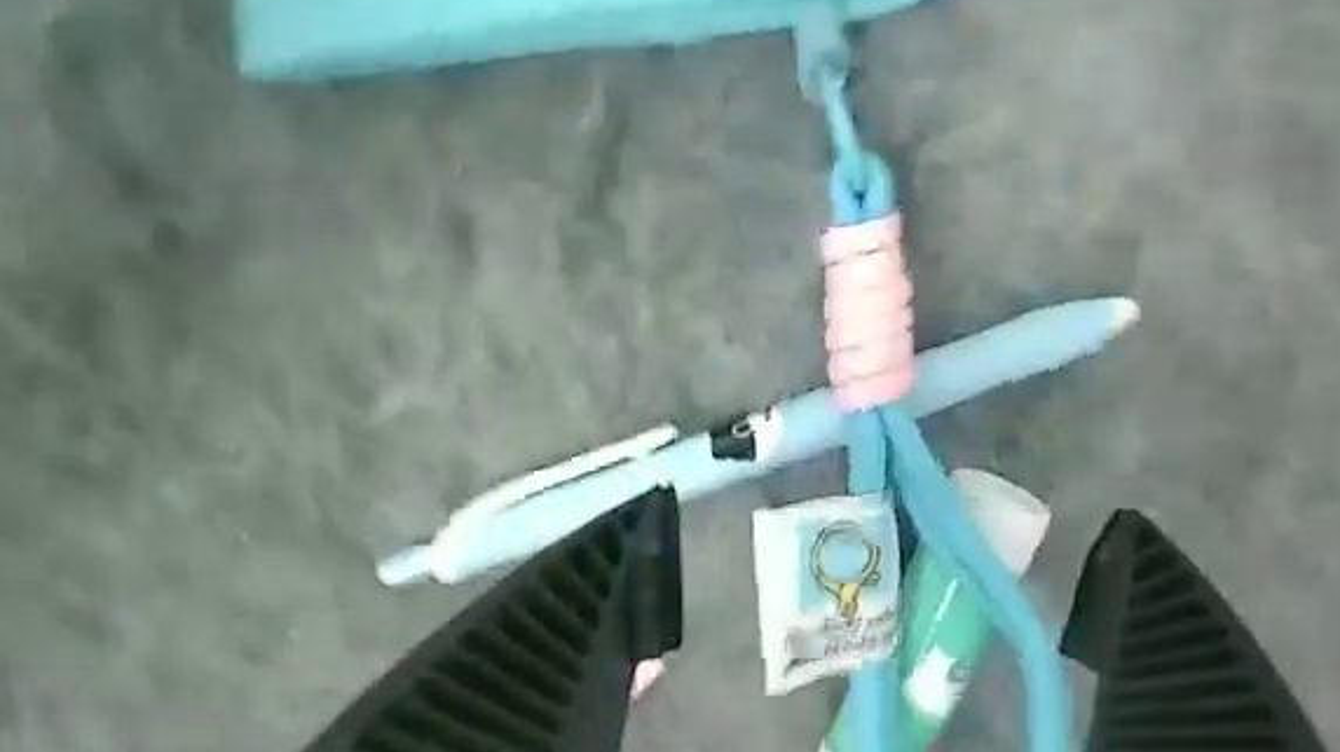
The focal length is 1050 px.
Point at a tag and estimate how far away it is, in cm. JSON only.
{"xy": [832, 596], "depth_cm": 18.6}
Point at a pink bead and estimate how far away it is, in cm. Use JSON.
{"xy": [867, 315], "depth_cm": 17.8}
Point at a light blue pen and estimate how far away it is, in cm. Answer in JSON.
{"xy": [774, 432], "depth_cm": 19.5}
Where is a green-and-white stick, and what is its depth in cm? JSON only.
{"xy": [914, 713], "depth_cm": 19.7}
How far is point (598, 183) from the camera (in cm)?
18.8
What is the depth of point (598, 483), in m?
0.195
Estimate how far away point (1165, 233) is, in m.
0.198
